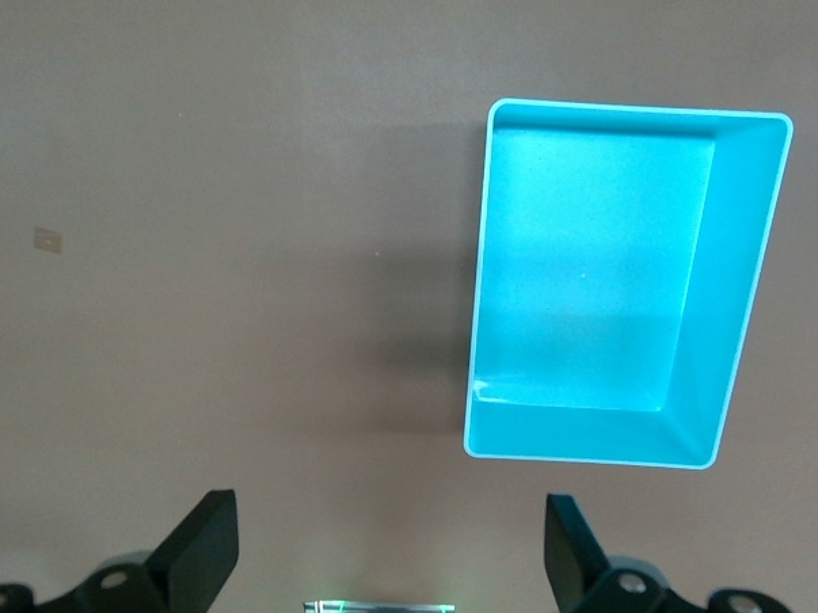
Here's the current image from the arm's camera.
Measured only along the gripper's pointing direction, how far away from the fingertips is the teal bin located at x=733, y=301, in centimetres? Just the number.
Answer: 30.9
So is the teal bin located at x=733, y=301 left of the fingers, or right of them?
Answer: right
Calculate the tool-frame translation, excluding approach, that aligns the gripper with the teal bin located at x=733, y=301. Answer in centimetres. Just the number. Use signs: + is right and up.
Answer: (28.6, 3.8)
